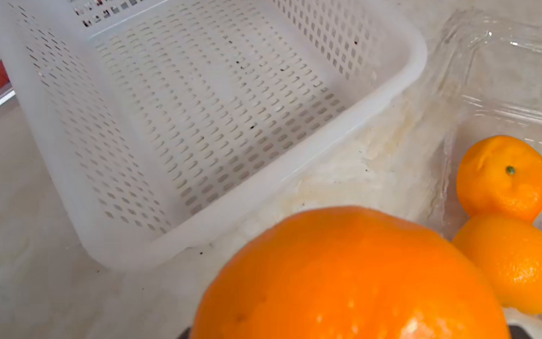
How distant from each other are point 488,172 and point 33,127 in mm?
326

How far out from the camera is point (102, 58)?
456 millimetres

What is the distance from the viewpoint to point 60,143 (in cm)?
29.8

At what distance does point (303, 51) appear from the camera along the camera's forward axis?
419 millimetres

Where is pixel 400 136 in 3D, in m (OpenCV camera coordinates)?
(0.127, -0.030, 0.364)

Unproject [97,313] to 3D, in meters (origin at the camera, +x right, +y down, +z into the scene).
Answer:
(-0.126, 0.101, 0.346)

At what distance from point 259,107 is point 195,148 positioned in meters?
0.07

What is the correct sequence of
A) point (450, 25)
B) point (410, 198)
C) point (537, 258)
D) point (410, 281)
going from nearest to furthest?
1. point (410, 281)
2. point (537, 258)
3. point (410, 198)
4. point (450, 25)

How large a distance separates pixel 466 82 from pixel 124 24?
1.270ft

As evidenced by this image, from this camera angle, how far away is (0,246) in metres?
0.39

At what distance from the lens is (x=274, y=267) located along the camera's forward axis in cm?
7.6

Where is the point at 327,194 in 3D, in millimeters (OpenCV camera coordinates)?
(54, 20, 353)

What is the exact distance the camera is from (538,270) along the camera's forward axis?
0.781 ft

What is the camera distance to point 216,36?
1.478 feet

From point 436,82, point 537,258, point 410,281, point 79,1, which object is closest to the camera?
point 410,281

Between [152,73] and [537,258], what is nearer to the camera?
[537,258]

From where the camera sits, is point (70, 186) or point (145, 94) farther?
point (145, 94)

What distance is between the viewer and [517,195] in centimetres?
26.9

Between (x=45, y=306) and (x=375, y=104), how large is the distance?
29.3 cm

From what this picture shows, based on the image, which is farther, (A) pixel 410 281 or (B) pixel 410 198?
(B) pixel 410 198

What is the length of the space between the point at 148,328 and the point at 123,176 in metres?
0.11

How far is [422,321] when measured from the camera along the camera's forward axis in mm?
67
